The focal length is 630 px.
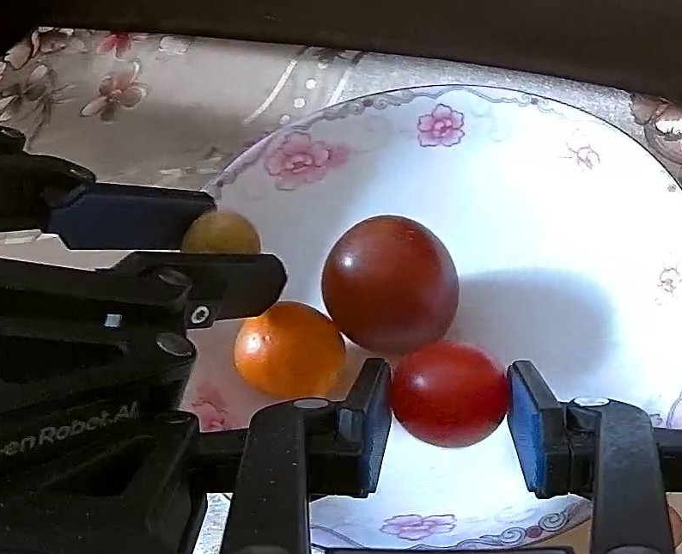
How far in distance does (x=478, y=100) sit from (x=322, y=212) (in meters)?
0.077

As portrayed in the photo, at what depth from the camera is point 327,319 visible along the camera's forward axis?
193mm

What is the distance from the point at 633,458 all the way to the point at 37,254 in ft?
0.916

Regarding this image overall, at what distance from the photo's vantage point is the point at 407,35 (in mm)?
284

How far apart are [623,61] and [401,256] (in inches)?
5.74

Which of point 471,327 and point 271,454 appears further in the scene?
point 471,327

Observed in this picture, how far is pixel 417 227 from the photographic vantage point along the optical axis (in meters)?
0.191

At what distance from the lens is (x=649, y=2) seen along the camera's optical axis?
0.713 feet

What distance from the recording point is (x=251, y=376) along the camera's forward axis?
19.4cm

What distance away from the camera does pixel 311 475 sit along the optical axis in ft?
0.328

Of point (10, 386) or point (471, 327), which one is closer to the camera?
point (10, 386)

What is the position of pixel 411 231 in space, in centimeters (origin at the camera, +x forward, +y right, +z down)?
(18.9, 2.1, -1.4)

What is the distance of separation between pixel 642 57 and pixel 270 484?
9.51 inches

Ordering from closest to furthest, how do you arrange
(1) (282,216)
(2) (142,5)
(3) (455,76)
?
(1) (282,216) → (3) (455,76) → (2) (142,5)

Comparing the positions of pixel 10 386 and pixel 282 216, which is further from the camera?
pixel 282 216

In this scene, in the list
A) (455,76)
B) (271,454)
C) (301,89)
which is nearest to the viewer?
(271,454)

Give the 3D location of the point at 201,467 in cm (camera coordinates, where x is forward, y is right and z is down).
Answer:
(9.1, -2.2, 2.9)

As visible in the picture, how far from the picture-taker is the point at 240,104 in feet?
1.026

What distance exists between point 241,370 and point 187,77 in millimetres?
201

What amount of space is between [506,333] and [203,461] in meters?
0.137

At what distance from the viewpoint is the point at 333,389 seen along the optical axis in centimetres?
19.6

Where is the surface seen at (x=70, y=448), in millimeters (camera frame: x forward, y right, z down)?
(94, -44, 28)

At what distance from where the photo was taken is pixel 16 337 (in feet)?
0.315
